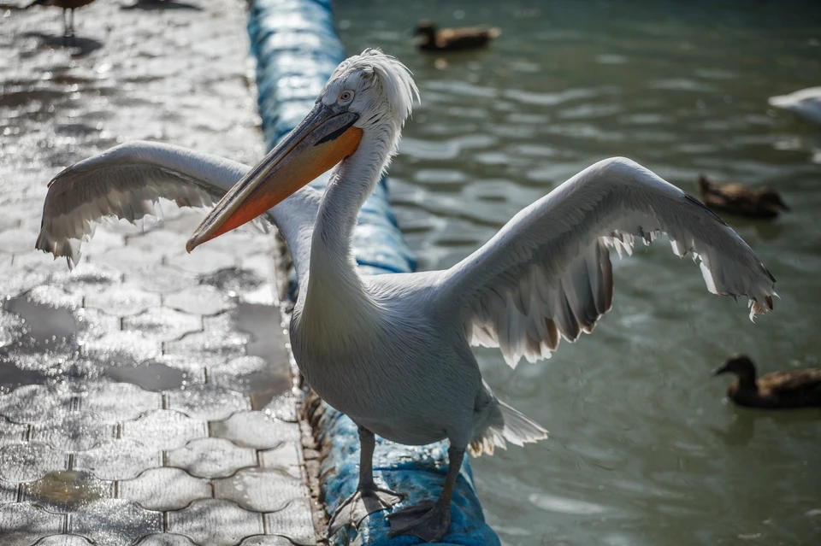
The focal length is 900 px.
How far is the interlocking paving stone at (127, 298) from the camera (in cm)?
420.7
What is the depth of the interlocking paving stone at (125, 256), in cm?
455.5
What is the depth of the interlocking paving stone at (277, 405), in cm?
362.5
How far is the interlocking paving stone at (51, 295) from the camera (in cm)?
416.4
